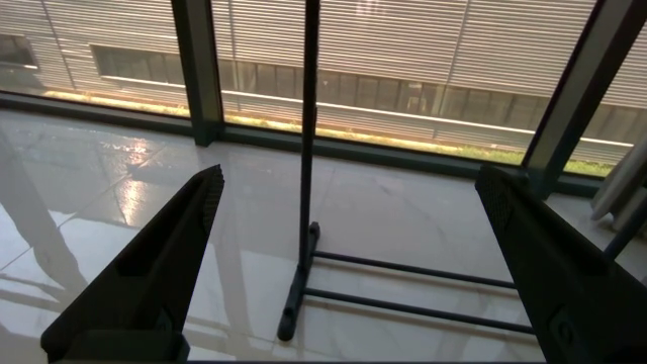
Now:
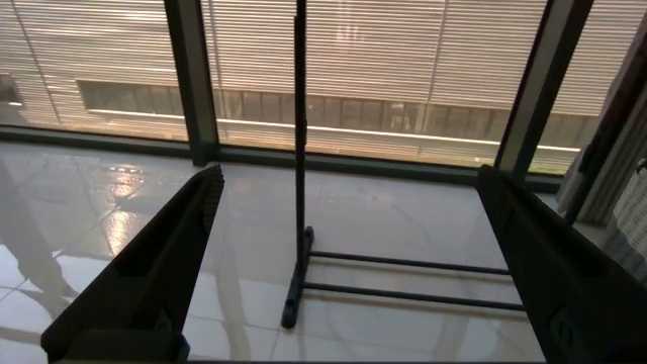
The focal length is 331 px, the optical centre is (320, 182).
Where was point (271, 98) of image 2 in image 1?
[285, 72]
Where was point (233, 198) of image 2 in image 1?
[234, 184]
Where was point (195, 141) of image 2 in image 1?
[198, 118]
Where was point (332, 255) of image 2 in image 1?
[337, 257]
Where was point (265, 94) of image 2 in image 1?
[279, 67]
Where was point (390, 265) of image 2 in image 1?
[401, 272]
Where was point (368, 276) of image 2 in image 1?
[375, 284]
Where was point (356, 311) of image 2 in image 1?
[357, 325]
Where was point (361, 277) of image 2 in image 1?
[367, 285]
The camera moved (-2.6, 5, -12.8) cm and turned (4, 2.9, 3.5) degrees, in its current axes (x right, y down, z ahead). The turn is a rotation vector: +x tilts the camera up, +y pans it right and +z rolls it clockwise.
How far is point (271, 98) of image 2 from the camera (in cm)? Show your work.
Match in image 1: (285, 72)
Lens distortion: small
Without the rotation = (285, 72) rotated by (-4, -2.9, -3.5) degrees = (263, 99)
Disparity in x = 263 − 271 = -8 px, too small to triangulate
Depth ≈ 154.1 cm
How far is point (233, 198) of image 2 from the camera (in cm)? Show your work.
Match in image 1: (234, 184)
Lens distortion: small
Without the rotation = (234, 184) rotated by (-4, -2.9, -3.5) degrees = (217, 213)
Disparity in x = 217 − 233 = -16 px
Pixels from centre = 217 − 320 = -103 px
Depth = (focal length × move right − pixels from centre × move ahead) ÷ disparity = (331 × (-2.6) − (-103) × (-12.8)) ÷ (-16) = (-860.6 − 1318.4) ÷ (-16) = -2179 ÷ (-16) = 136.2 cm
